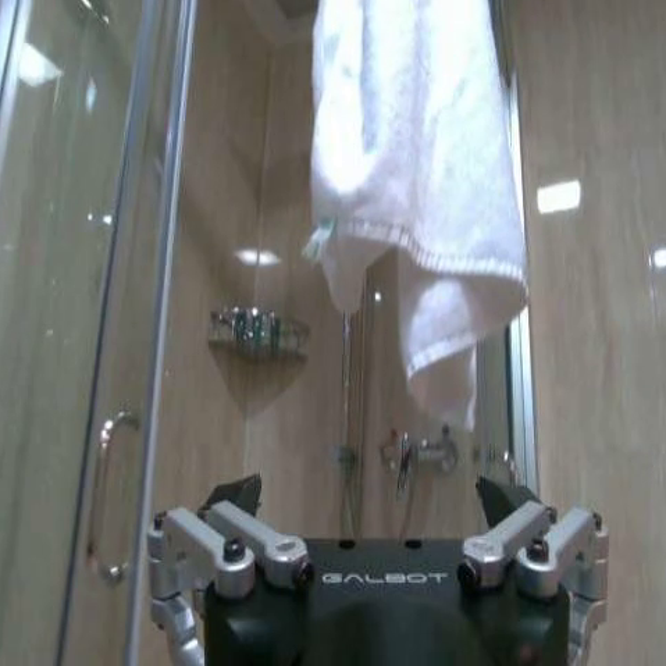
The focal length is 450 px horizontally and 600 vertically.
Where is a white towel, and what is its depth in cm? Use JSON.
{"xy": [412, 159], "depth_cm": 54.9}
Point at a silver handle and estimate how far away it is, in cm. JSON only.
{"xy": [111, 574], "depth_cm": 55.2}
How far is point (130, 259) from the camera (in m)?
0.614
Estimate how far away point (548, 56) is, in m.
1.321
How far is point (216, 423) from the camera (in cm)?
137.1
